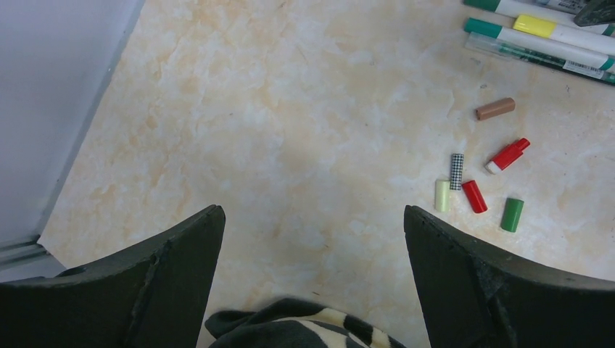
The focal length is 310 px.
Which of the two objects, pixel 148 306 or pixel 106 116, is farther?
pixel 106 116

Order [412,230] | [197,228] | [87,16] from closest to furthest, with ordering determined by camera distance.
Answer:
1. [197,228]
2. [412,230]
3. [87,16]

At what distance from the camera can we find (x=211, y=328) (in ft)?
1.209

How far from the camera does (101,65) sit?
425 millimetres

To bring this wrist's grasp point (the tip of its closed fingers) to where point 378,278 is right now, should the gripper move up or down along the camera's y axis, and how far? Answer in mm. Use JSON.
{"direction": "down", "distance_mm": 91}

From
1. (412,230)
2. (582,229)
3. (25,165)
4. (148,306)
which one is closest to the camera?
(148,306)

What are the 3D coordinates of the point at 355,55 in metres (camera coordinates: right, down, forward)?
(0.045, -0.125, 0.330)

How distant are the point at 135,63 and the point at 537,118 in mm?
469

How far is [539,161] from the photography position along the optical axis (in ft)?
0.935

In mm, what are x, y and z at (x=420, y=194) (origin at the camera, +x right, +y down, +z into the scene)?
(109, 21, 315)

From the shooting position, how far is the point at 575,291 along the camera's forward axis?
5.2 cm

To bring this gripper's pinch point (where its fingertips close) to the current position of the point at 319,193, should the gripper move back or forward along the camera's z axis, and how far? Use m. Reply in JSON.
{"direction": "forward", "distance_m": 0.195}

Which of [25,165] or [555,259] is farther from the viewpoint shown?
[25,165]

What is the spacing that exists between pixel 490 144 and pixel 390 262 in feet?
0.497

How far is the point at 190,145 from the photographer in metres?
0.390

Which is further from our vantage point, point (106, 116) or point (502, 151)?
point (106, 116)

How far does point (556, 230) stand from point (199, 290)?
0.313 m

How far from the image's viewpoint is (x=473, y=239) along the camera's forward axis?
3.98 inches

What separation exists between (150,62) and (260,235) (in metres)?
0.266

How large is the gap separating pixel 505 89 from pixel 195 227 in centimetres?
30.2

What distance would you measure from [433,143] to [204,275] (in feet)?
0.844

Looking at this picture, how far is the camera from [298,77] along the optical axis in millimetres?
348

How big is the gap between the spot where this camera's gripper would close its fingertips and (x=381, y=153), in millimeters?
194

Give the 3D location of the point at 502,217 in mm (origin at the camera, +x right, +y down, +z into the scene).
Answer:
(180, 41, 295)

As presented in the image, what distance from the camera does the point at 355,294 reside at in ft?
1.104

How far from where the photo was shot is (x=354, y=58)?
33.0 cm

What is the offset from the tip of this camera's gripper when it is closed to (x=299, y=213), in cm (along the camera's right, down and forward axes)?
(-1.5, 2.5, 20.3)
